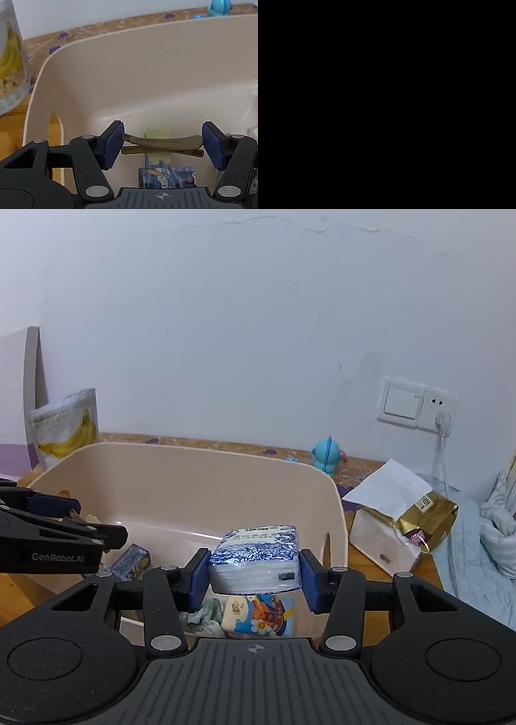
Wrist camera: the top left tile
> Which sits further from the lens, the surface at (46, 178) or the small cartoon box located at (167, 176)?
the small cartoon box located at (167, 176)
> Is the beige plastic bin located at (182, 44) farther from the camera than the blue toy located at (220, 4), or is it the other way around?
the blue toy
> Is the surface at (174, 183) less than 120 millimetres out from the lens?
nope
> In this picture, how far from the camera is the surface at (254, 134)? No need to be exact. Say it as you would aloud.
two hundred thirty-two millimetres
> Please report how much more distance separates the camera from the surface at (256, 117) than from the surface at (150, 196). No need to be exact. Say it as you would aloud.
two hundred three millimetres
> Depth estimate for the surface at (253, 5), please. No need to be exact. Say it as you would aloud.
five hundred two millimetres
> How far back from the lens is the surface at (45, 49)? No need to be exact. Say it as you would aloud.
four hundred fifty-four millimetres
